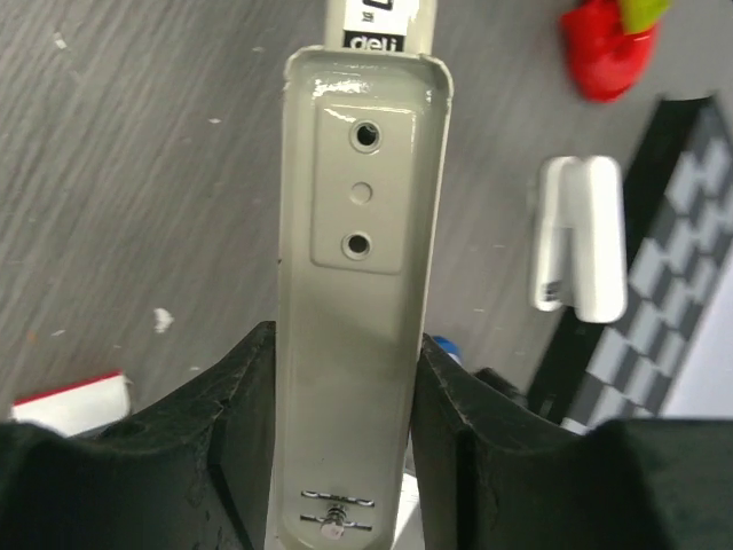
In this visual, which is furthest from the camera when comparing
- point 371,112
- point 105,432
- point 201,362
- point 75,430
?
point 201,362

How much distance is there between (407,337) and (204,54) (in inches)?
5.52

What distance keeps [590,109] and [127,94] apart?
29.8cm

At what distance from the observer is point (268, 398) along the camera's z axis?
4.79 inches

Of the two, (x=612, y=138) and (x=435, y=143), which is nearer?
(x=435, y=143)

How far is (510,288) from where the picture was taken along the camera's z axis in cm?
33.5

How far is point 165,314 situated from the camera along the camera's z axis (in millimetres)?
200

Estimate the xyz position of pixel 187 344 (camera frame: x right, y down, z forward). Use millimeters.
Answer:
(-76, 30, 208)

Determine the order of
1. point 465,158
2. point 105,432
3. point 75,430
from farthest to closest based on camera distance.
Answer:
point 465,158 → point 75,430 → point 105,432

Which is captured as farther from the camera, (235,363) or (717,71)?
(717,71)

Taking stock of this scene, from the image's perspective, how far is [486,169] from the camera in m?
0.296

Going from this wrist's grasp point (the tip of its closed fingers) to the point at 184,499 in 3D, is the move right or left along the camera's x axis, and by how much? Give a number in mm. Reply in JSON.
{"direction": "left", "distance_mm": 17}

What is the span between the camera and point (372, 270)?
115 millimetres

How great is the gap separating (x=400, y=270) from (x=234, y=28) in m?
0.137

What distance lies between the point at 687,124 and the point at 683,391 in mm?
302

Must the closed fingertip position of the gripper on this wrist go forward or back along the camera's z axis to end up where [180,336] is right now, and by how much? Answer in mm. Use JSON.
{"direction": "forward", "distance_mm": 57}

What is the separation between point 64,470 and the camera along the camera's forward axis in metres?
0.041

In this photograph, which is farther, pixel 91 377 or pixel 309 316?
pixel 91 377

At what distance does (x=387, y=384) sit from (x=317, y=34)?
0.162m

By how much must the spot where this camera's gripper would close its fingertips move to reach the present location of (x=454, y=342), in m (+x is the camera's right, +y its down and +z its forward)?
(0.062, 0.022, 0.164)

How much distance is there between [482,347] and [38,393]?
251 millimetres

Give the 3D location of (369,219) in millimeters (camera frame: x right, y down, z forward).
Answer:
(1, -12, 111)

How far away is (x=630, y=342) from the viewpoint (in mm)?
379

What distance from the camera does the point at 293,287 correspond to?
0.382ft

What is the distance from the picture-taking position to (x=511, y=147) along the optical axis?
30.5cm

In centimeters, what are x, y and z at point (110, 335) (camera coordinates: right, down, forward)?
(-9.9, 2.3, 18.9)

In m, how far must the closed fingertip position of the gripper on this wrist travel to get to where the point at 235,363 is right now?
0.045
